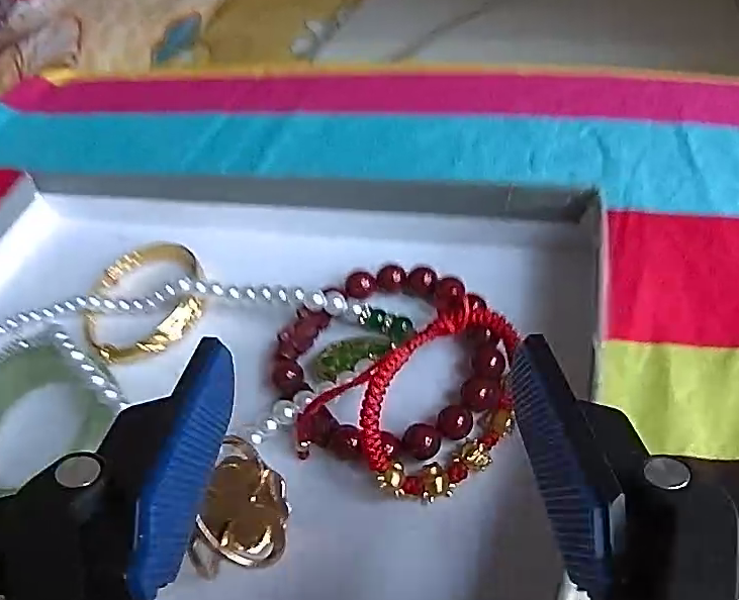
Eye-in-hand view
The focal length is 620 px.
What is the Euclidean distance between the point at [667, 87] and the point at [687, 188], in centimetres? The segment joining the point at [667, 87] and the point at [687, 188] has a length of 8.0 centimetres.
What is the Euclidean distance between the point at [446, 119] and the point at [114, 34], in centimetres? The segment joining the point at [446, 119] and the point at [114, 34] has a length of 65.1 centimetres.
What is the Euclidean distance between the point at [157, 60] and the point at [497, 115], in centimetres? The segment joining the point at [157, 60] and the point at [497, 115] has a length of 64.9 centimetres.
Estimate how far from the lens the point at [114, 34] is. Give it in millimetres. Relative to the camera, the point at [114, 34] sits at a depth of 750 millimetres.
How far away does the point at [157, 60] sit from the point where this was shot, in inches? Measured from the camera, the point at [157, 60] is 30.8 inches away.
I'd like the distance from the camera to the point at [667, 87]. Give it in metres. Seen from the camera, the point at [667, 87] lies at a depth of 0.284 metres.
